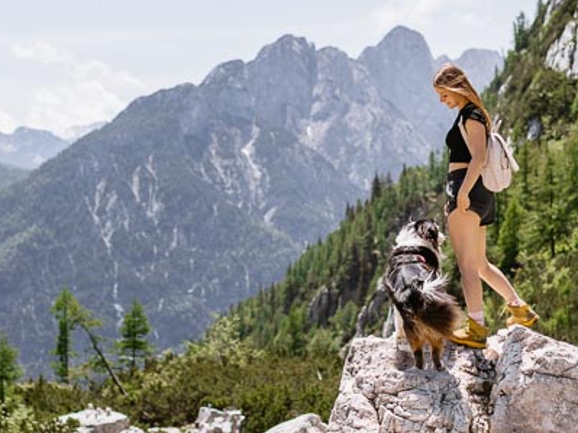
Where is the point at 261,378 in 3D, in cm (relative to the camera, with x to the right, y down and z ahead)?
(-154, 904, 4303)

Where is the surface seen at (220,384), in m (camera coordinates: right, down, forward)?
(-3.63, 8.91, 41.00)

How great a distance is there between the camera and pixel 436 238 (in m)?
13.1

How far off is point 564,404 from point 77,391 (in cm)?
3967

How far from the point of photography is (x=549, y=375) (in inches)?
438

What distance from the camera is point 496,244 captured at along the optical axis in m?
62.9

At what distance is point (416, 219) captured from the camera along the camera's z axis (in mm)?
13325

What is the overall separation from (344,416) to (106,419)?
23503 mm

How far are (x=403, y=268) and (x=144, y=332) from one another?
4237 cm

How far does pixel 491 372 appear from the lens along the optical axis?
12397mm

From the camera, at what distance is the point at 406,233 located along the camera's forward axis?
1336cm

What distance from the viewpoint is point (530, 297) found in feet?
156

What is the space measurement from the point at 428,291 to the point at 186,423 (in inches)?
1135

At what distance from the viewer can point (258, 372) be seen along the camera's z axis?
147 ft

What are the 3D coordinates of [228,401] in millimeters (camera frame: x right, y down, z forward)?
(-2923, 8868, 36987)

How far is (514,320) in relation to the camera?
40.9 ft

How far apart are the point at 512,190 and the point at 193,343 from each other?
30.8 meters
